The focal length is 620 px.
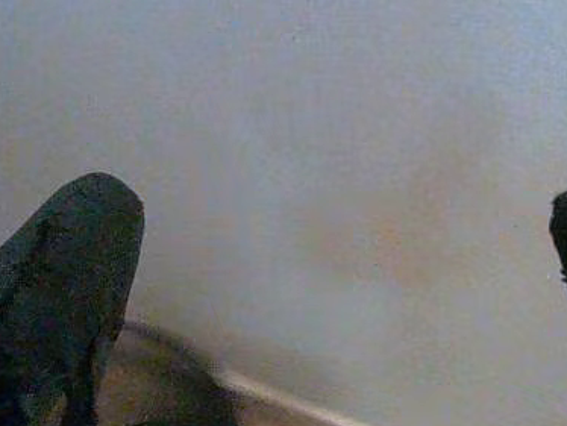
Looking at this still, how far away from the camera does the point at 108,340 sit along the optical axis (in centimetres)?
8.4

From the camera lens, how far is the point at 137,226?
9.8 cm

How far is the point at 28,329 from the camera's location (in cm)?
6.7

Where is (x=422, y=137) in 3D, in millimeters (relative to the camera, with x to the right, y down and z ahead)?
(60, -33, 261)

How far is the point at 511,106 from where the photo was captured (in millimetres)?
230

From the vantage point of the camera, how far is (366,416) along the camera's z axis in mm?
587

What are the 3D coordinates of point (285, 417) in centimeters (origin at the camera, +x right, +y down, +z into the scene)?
(0.3, 20.9, 64.8)

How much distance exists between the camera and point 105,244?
0.084 meters

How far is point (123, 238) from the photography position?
0.295 ft

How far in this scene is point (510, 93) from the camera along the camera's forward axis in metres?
0.225

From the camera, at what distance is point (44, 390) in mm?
67
